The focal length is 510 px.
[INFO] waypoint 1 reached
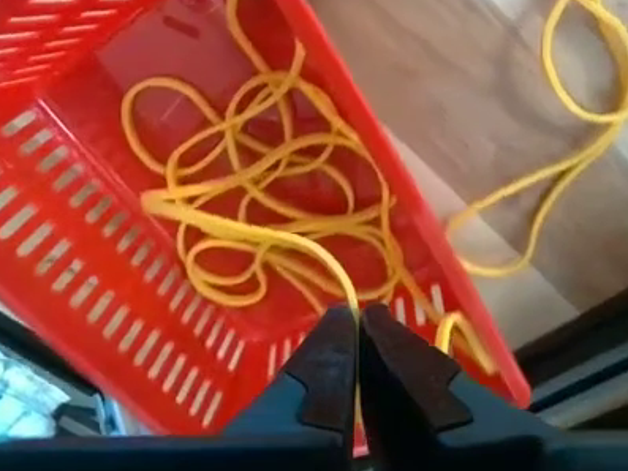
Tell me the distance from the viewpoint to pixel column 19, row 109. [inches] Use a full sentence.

The depth of pixel column 19, row 109 is 6.1 inches.

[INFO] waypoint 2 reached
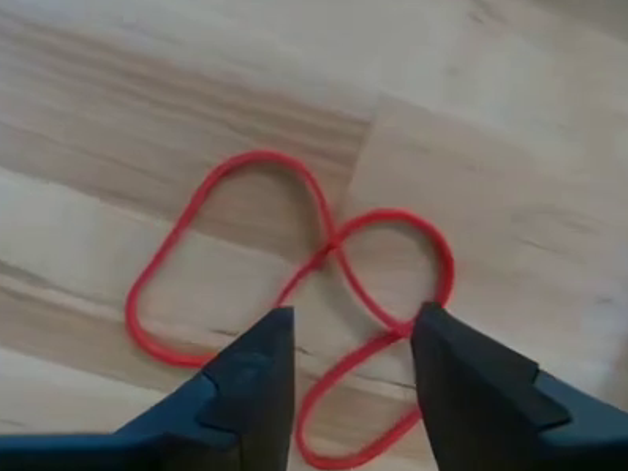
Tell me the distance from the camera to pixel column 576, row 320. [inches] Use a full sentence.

The camera sees pixel column 576, row 320 at a depth of 5.2 inches.

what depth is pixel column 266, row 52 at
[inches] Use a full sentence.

The distance between the camera and pixel column 266, row 52 comes out to 4.4 inches.

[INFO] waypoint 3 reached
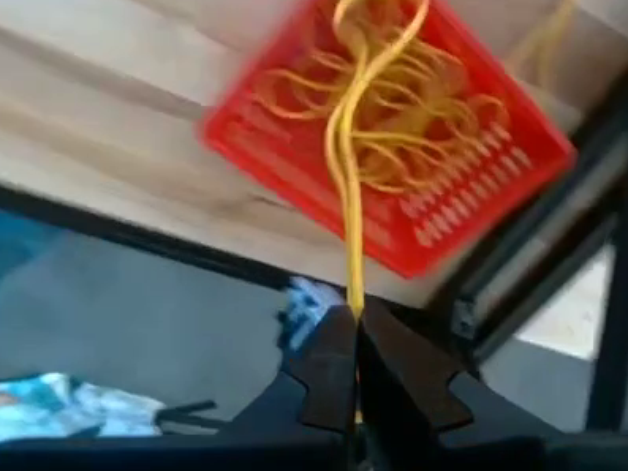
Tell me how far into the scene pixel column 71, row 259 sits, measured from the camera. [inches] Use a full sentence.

Pixel column 71, row 259 sits 55.9 inches from the camera.

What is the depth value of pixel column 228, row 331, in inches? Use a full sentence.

The z-distance from the camera to pixel column 228, row 331 is 65.1 inches.

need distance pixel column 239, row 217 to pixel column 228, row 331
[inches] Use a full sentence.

The distance of pixel column 239, row 217 from pixel column 228, row 331 is about 54.3 inches.

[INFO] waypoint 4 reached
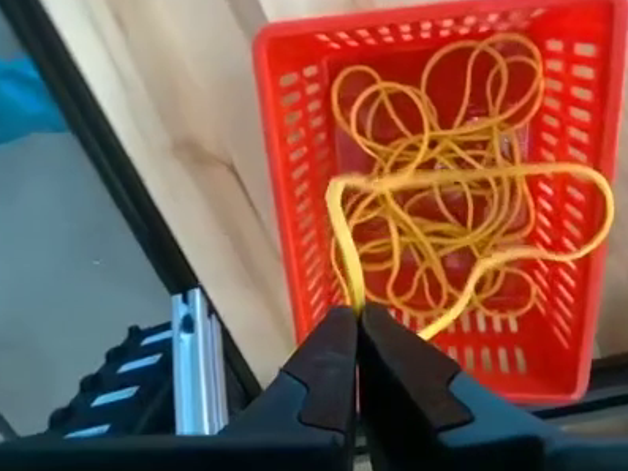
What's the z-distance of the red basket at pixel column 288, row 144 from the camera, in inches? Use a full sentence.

Seen from the camera, the red basket at pixel column 288, row 144 lies at a depth of 7.5 inches.

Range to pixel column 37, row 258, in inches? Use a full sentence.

From where the picture was taken, pixel column 37, row 258 is about 53.4 inches away.

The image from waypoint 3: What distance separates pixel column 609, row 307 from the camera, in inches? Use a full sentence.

The scene depth at pixel column 609, row 307 is 9.9 inches.

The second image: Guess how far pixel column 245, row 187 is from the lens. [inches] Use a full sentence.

Pixel column 245, row 187 sits 4.7 inches from the camera.

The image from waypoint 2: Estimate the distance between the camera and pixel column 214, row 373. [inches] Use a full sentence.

Looking through the camera, pixel column 214, row 373 is about 2.8 inches away.

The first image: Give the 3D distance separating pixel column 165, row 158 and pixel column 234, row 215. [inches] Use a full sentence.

The Euclidean distance from pixel column 165, row 158 to pixel column 234, row 215 measures 1.2 inches.

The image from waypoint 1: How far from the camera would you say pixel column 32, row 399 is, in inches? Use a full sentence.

Pixel column 32, row 399 lies at roughly 64.2 inches from the camera.

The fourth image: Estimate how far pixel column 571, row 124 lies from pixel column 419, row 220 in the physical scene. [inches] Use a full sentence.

In the real scene, pixel column 419, row 220 and pixel column 571, row 124 are separated by 2.9 inches, point to point.

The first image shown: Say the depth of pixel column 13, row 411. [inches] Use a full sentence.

Pixel column 13, row 411 sits 62.4 inches from the camera.

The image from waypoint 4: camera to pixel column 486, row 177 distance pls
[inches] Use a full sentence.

The depth of pixel column 486, row 177 is 8.6 inches.

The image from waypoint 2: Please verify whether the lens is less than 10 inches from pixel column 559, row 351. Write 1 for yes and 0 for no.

1

